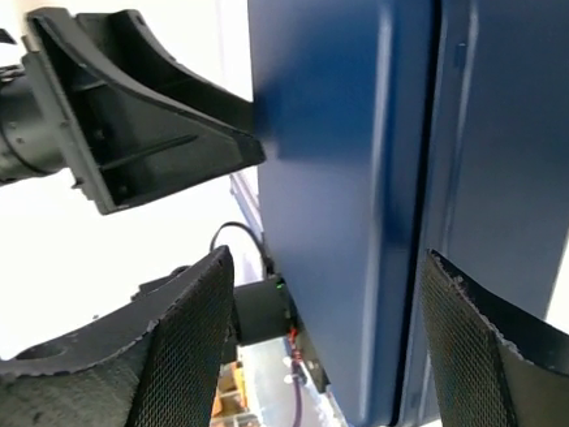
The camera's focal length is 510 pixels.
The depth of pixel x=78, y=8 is 25.0 inches.
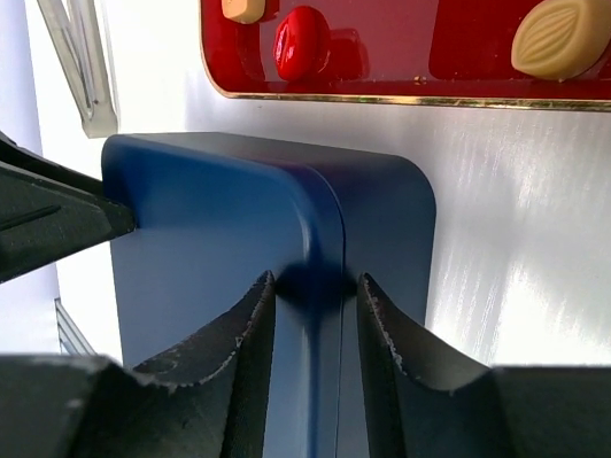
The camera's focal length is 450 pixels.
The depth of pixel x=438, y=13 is 6.1 inches.
